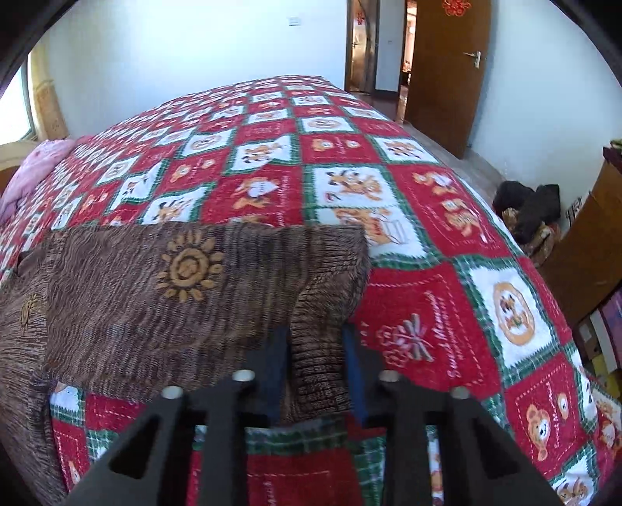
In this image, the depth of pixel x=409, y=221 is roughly eighteen centimetres.
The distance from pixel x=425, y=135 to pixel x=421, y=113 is twenty-five centimetres.
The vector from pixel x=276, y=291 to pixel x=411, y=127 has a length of two hundred sixty-nine centimetres.
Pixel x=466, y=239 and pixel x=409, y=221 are five centimetres apart.
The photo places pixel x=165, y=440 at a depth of four centimetres.
